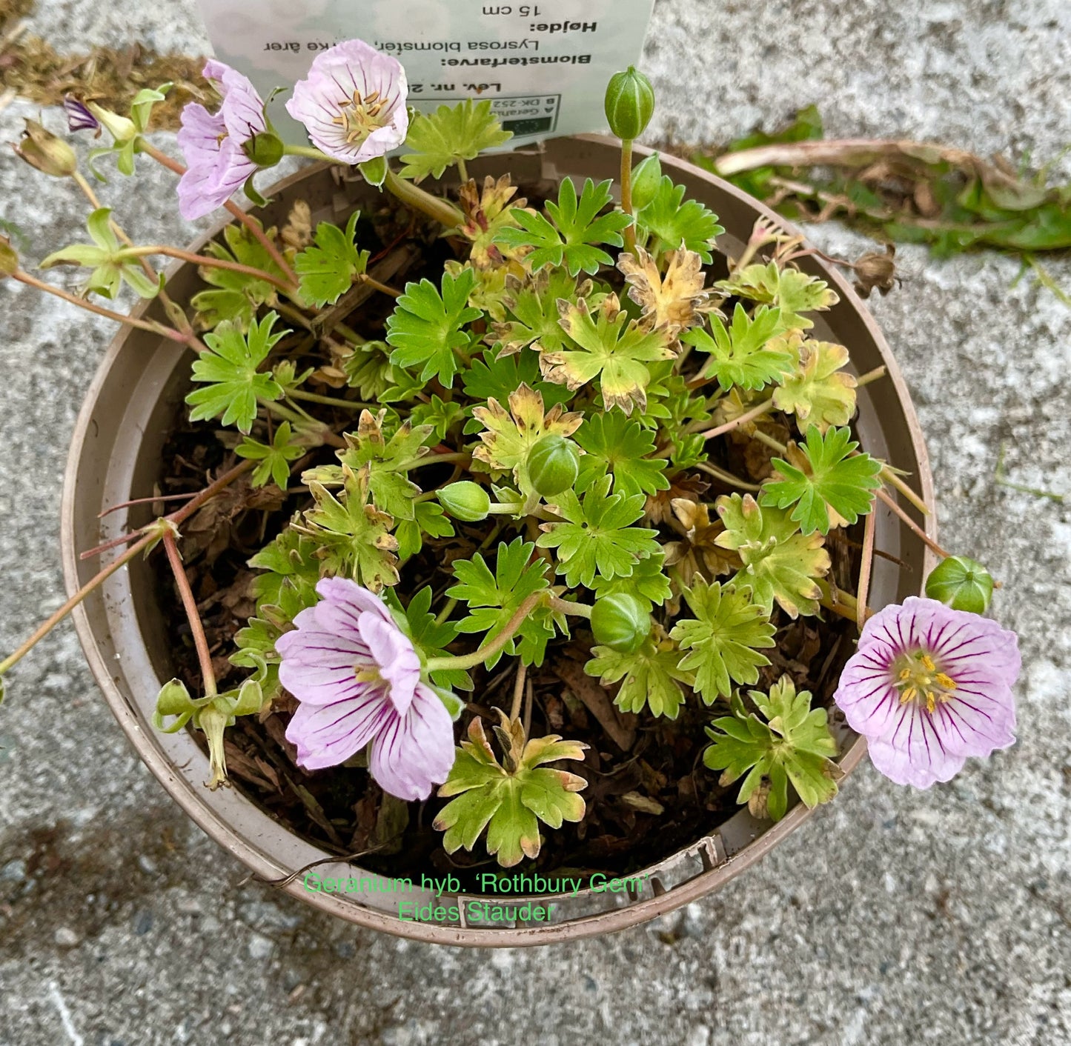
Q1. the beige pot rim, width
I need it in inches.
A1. Somewhere near 5.4 in.

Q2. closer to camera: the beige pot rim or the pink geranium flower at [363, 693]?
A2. The pink geranium flower, it seems.

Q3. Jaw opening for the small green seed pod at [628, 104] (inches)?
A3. Around 0.3 in across.

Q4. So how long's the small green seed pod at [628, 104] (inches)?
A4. It's about 0.4 in long.

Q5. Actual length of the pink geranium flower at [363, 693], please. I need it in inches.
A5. 1.2 in.

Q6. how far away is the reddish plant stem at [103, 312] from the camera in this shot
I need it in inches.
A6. Its depth is about 8.5 in.

